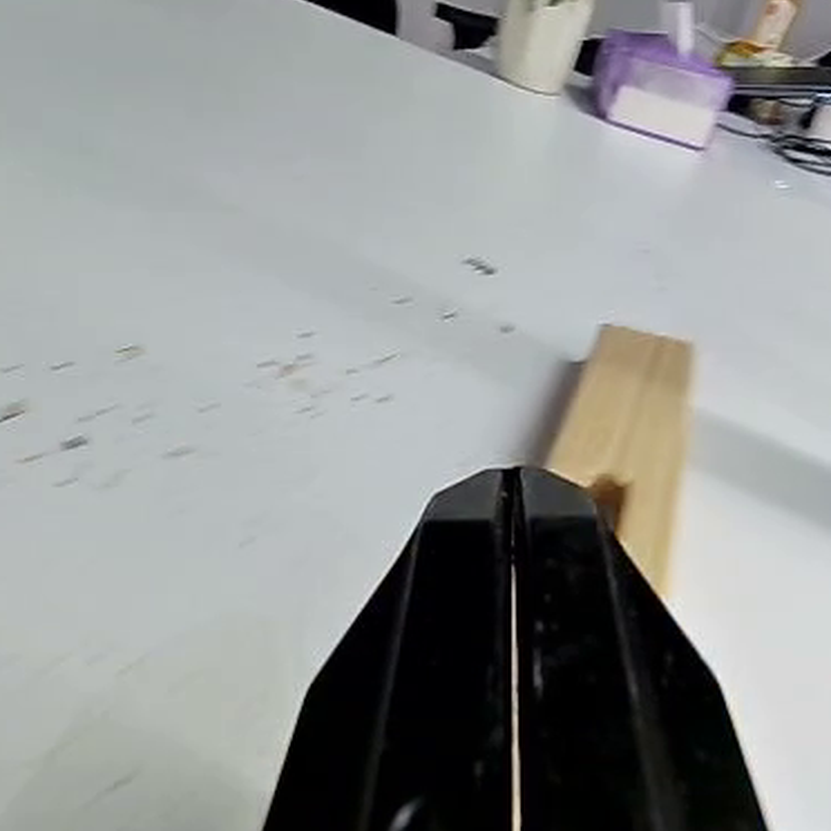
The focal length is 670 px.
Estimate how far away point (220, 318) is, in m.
0.207
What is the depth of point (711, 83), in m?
0.565
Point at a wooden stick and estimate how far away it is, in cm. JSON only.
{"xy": [622, 441], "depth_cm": 18.2}
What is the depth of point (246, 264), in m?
0.234
